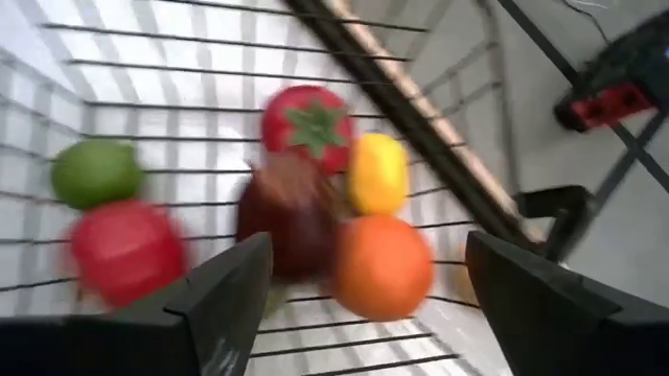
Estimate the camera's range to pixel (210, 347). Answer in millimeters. About 67 millimeters.
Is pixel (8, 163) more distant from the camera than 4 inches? Yes.
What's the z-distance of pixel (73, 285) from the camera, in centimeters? About 22.9 centimeters.
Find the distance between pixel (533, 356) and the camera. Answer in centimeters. About 7.6 centimeters.
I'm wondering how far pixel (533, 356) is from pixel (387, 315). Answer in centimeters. About 15.3 centimeters.
